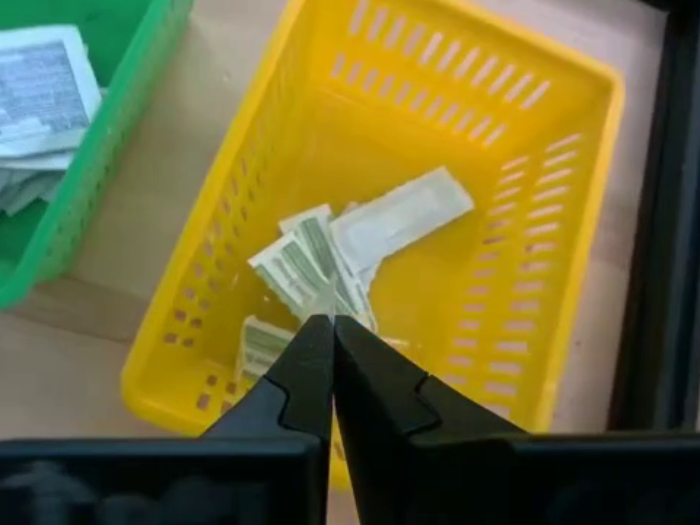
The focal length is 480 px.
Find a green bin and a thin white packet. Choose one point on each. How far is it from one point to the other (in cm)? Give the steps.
Green bin: at (115, 21), depth ≈ 19.3 cm
Thin white packet: at (388, 223), depth ≈ 19.1 cm
Gap in the image plane ≈ 13.8 cm
Depth gap = 19.3 - 19.1 = 0.2 cm
Total distance = sqrt(gap in the image plane^2 + depth gap^2) = sqrt(13.8^2 + 0.2^2) = 13.8 cm
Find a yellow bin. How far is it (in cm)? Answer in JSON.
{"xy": [407, 86], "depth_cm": 18.7}
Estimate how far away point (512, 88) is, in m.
0.172
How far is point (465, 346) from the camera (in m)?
0.177
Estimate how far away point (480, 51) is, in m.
0.163
